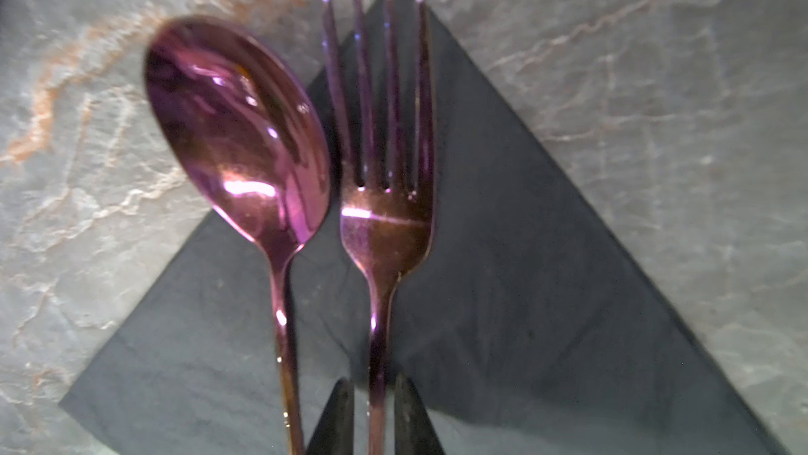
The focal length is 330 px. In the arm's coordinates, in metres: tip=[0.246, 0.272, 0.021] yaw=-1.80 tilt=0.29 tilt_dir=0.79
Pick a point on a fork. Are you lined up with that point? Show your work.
Fork: pixel (385, 201)
Where the gripper would land: (374, 379)
Offset right in the picture ~ 0.003 m
Offset up in the picture ~ 0.054 m
Picture right, in the arm's axes = (cos(yaw), sin(yaw)) = (cos(-1.80), sin(-1.80)) = (-0.227, -0.974)
Picture up, in the arm's axes = (-sin(yaw), cos(yaw)) = (0.974, -0.227)
Move = offset right * picture right + offset up * picture up = 0.003 * (-0.227, -0.974) + 0.054 * (0.974, -0.227) = (0.052, -0.015) m
Target = tip + move = (0.246, 0.272) + (0.052, -0.015) = (0.298, 0.257) m
Distance to move = sqrt(0.052**2 + (-0.015)**2) = 0.054 m
Lined up (within 0.02 m)? 0.054 >= 0.02, so no
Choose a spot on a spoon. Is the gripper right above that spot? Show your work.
Spoon: pixel (234, 110)
Where the gripper would land: (374, 379)
Offset right in the picture ~ -0.026 m
Offset up in the picture ~ 0.074 m
Picture right, in the arm's axes = (cos(yaw), sin(yaw)) = (cos(-1.80), sin(-1.80)) = (-0.227, -0.974)
Picture up, in the arm's axes = (-sin(yaw), cos(yaw)) = (0.974, -0.227)
Move = offset right * picture right + offset up * picture up = -0.026 * (-0.227, -0.974) + 0.074 * (0.974, -0.227) = (0.078, 0.009) m
Target = tip + move = (0.246, 0.272) + (0.078, 0.009) = (0.324, 0.281) m
Distance to move = sqrt(0.078**2 + 0.009**2) = 0.079 m
Lined up (within 0.02 m)? 0.079 >= 0.02, so no
